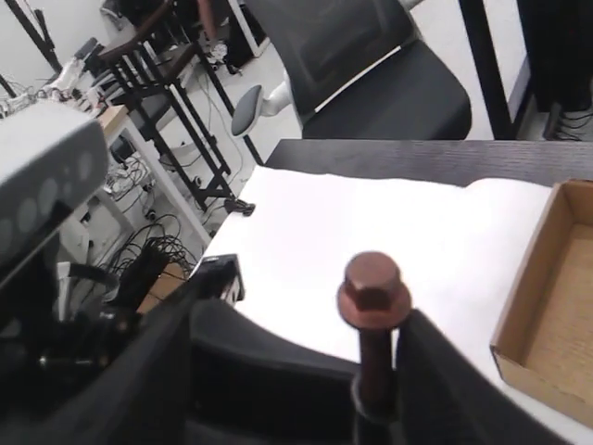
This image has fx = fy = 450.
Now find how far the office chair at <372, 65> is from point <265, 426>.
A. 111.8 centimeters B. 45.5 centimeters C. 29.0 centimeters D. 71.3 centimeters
A.
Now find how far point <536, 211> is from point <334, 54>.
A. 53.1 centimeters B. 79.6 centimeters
B.
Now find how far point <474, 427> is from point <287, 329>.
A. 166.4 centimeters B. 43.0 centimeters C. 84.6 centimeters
B.
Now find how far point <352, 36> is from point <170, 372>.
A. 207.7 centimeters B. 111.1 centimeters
B.
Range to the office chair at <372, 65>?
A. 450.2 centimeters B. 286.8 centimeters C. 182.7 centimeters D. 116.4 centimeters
D.
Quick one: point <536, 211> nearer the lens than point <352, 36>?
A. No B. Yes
B.
